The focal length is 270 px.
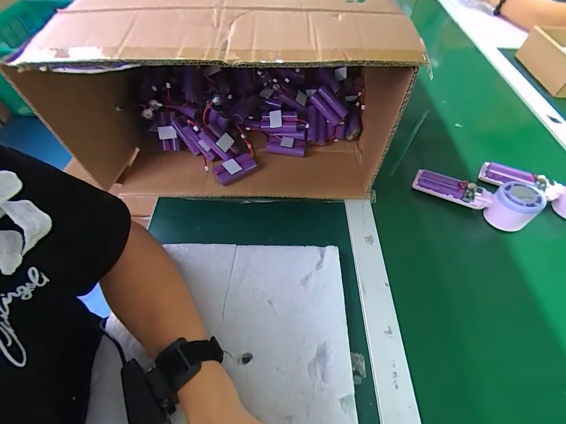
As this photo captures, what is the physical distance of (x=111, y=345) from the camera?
0.994 feet

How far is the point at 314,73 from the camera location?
0.518m

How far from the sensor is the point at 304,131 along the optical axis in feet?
1.565

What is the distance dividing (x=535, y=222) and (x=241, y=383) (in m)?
0.531

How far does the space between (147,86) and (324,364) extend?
495 mm

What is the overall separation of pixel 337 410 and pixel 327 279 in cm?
13.6

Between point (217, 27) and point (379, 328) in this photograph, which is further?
point (379, 328)

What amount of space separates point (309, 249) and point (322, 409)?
17.7 centimetres

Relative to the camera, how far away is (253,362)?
0.979ft

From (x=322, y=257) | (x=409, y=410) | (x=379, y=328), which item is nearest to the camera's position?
(x=409, y=410)

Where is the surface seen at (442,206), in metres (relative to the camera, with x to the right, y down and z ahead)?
(0.269, -0.010, 0.455)

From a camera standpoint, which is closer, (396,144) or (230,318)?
(230,318)

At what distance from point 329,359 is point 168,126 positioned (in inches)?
16.79

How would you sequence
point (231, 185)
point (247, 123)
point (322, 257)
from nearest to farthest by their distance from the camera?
point (322, 257) < point (231, 185) < point (247, 123)

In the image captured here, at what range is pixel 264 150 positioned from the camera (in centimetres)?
49.1

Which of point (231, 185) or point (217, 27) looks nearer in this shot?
point (217, 27)

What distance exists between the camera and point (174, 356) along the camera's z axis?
0.815 feet

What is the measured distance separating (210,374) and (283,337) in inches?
3.59

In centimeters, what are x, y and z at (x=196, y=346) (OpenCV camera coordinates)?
(-8.3, 12.9, 26.0)

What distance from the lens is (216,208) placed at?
42.3 cm

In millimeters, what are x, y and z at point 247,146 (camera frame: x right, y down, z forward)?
(-62, -115, 472)

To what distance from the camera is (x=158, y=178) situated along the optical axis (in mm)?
453

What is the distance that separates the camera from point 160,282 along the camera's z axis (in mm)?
291
